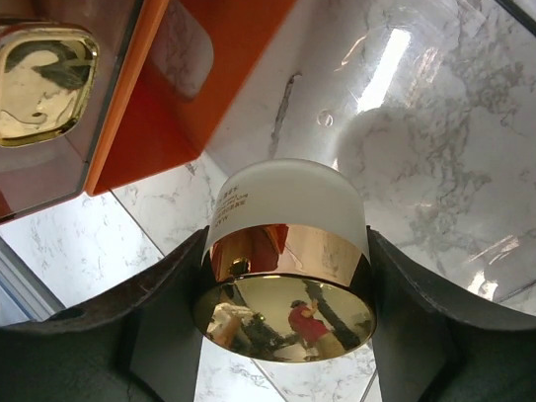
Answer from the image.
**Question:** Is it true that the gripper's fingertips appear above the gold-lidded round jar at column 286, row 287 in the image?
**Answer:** Yes.

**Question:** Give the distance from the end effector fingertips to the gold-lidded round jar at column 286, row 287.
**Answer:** About 2.0 in.

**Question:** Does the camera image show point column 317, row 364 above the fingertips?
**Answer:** No.

